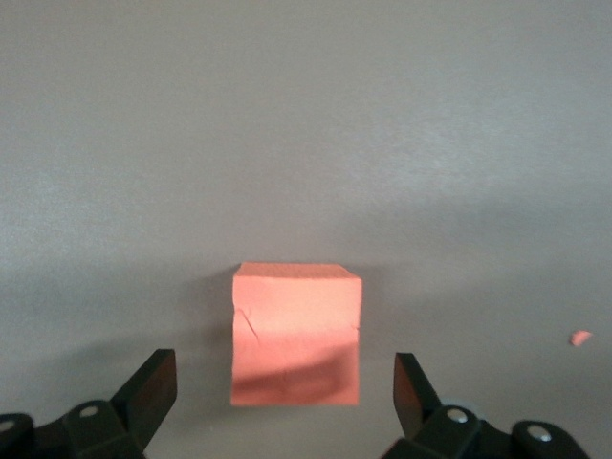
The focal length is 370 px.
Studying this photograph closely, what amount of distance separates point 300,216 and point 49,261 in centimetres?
14.7

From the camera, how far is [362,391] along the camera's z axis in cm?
22.9

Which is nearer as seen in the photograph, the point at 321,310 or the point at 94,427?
the point at 94,427

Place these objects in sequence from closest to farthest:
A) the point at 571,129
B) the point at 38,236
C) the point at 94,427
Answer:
the point at 94,427, the point at 38,236, the point at 571,129

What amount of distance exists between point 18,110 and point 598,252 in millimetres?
365

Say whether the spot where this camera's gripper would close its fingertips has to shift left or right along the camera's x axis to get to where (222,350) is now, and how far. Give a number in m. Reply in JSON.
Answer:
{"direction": "left", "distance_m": 0.041}

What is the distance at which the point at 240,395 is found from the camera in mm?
162

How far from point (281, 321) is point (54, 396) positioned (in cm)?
15.4

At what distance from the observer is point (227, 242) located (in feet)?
0.720

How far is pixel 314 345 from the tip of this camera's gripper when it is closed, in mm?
18

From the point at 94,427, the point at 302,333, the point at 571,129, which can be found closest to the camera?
the point at 94,427

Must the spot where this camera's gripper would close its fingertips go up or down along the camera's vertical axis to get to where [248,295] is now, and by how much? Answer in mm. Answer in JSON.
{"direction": "up", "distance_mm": 35}

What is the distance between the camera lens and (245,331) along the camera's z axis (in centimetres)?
16.2

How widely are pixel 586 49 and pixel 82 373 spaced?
370 millimetres

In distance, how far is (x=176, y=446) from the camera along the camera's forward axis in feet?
0.722

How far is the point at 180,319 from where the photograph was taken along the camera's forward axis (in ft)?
0.716

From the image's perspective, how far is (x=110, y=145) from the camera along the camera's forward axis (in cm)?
21.2

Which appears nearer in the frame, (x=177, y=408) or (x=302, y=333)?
(x=302, y=333)

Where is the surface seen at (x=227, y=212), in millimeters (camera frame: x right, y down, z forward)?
(-48, -12, 219)

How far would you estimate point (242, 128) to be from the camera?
218 millimetres

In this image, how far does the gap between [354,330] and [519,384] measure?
0.487ft

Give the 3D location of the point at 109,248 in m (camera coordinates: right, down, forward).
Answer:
(-0.115, 0.008, 0.213)

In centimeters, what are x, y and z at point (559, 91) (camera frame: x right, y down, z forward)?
(16.1, -9.2, 23.6)

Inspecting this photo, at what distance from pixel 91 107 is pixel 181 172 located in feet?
0.204

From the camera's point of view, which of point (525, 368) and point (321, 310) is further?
point (525, 368)

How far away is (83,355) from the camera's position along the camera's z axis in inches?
8.41

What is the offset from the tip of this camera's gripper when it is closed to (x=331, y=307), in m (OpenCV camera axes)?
(0.020, -0.029, 0.001)
